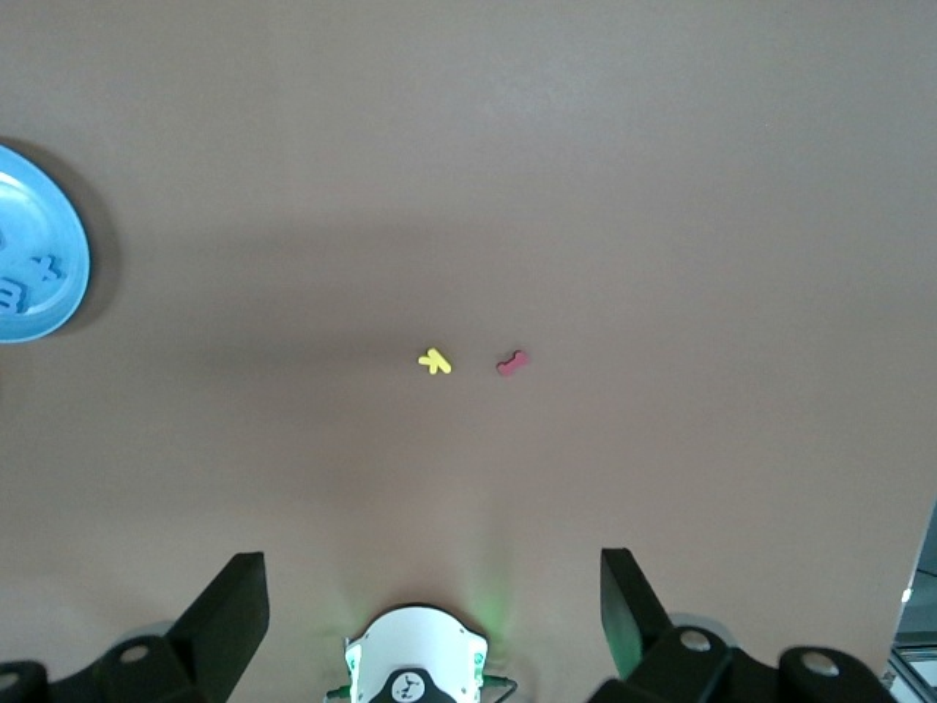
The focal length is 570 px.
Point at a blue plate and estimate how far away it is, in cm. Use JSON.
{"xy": [44, 242], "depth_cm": 55.7}
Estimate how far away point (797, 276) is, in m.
0.61
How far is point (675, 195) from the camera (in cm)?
57.3
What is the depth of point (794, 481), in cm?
70.1
